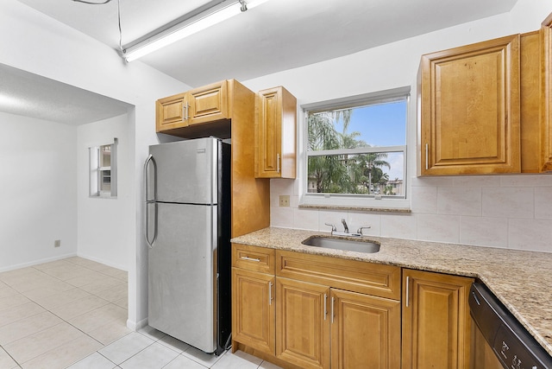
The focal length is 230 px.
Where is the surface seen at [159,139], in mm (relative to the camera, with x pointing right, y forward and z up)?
(-1185, 2373, 458)

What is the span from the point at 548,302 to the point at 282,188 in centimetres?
185

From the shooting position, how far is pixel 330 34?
185cm

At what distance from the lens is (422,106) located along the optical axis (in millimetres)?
1549

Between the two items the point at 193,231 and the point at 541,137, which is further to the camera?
the point at 193,231

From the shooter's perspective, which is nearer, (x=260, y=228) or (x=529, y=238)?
(x=529, y=238)

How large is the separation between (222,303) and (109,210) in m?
2.94

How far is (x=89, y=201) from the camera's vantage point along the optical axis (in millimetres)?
4016

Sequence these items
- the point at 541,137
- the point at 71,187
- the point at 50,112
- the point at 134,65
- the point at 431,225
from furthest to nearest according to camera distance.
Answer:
the point at 71,187 → the point at 50,112 → the point at 134,65 → the point at 431,225 → the point at 541,137

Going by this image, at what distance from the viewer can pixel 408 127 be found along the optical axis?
6.51 ft

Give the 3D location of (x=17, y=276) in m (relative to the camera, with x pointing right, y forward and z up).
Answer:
(-3.65, 3.29, -1.29)

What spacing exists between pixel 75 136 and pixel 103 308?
10.8 ft

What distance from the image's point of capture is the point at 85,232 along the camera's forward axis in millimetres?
4090

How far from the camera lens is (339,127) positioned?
7.50 ft

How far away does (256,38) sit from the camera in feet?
6.18

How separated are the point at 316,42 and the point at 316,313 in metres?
2.08

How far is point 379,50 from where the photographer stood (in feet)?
6.57

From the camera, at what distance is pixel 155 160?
205 centimetres

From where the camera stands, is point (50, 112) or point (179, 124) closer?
point (179, 124)

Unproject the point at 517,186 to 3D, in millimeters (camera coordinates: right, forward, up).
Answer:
(1632, 1572, -12)

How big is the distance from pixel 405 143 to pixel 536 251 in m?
1.10

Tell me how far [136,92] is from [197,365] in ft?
7.74

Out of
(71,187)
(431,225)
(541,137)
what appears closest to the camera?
(541,137)
